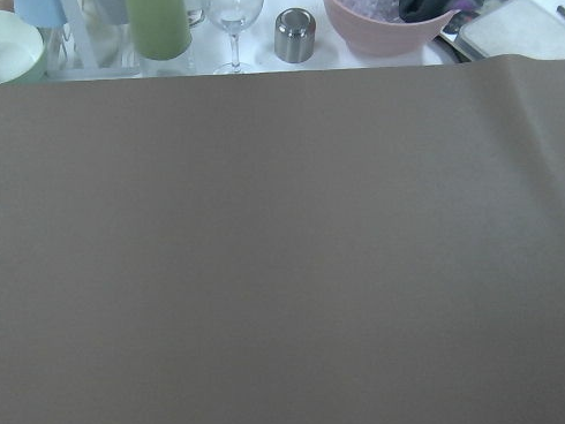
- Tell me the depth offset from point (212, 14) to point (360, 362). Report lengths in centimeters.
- approx. -18.1 centimeters
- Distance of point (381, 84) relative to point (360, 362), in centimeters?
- approx. 32.3 centimeters
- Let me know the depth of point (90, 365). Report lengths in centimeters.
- approx. 44.2 centimeters
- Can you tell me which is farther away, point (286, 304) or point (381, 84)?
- point (381, 84)
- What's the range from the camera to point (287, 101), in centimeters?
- approx. 60.1 centimeters
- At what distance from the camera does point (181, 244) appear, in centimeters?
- approx. 50.5 centimeters
